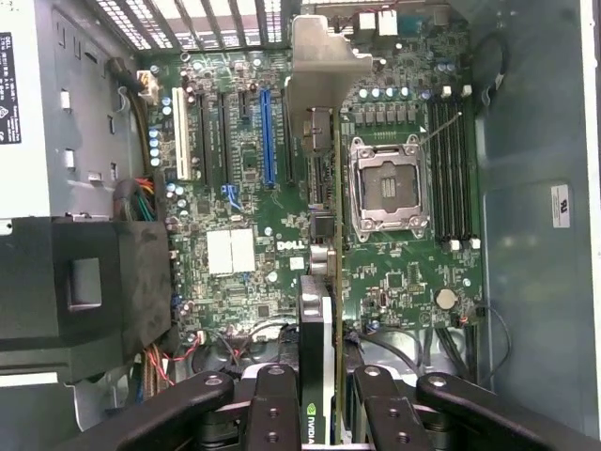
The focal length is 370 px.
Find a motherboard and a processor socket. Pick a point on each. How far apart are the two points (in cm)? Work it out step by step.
Motherboard: pixel (251, 204), depth: about 36.3 cm
Processor socket: pixel (387, 174), depth: about 36.4 cm
Difference across the image: about 13.7 cm
Depth difference = 36.4 - 36.3 = 0.1 cm
Distance = sqrt(difference across the image^2 + depth difference^2) = sqrt(13.7^2 + 0.1^2) = 13.7 cm
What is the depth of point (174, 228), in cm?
35.4
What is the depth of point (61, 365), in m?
0.223
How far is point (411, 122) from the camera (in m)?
0.364
